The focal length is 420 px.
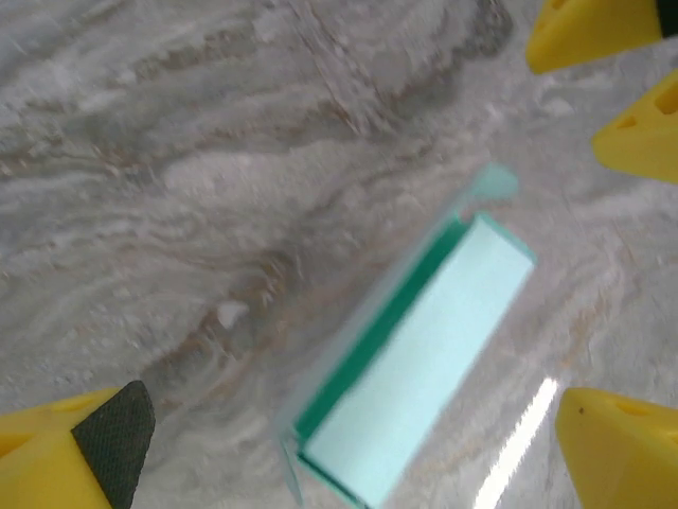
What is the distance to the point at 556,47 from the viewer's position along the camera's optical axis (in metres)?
0.199

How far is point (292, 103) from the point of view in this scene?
371mm

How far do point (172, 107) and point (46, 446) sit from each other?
0.344 metres

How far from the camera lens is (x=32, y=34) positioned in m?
0.367

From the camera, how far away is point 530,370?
0.986ft

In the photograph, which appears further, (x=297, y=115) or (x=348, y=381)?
(x=297, y=115)

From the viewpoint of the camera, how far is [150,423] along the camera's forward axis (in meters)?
0.094

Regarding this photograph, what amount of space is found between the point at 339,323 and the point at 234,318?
0.242 ft

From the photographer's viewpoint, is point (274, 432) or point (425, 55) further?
point (425, 55)

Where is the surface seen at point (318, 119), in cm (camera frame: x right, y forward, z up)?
(-2.3, 36.7, 12.0)

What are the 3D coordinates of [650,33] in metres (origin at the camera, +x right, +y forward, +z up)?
(0.146, 0.195, 0.105)

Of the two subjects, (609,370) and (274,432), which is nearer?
(274,432)

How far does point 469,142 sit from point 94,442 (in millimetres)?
368

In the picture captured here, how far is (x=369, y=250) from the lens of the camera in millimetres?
323

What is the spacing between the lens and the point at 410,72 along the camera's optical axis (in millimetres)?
402

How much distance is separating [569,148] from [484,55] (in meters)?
0.130

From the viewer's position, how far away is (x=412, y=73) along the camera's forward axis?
402 millimetres

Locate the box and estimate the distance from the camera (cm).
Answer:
(423, 366), 18.9 cm
